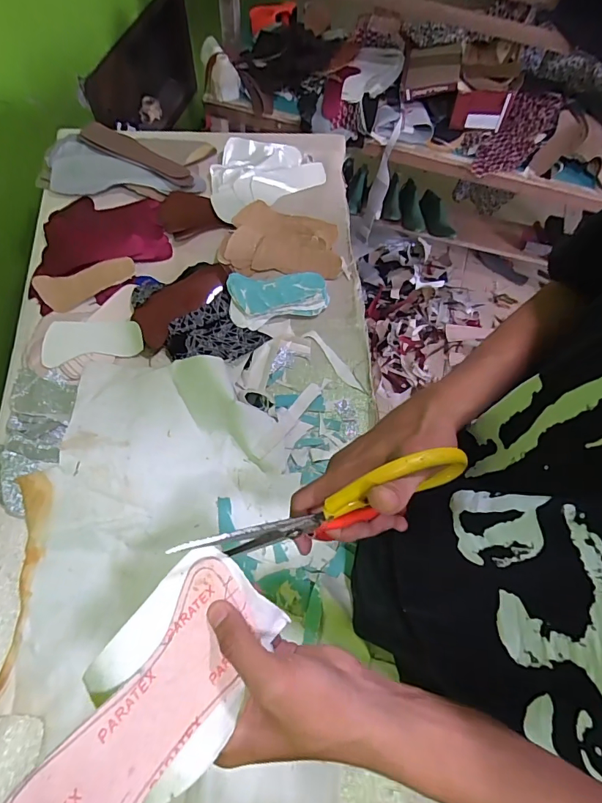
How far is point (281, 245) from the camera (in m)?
0.80
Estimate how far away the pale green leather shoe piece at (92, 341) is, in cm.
70.1
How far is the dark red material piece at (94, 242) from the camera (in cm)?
80.3
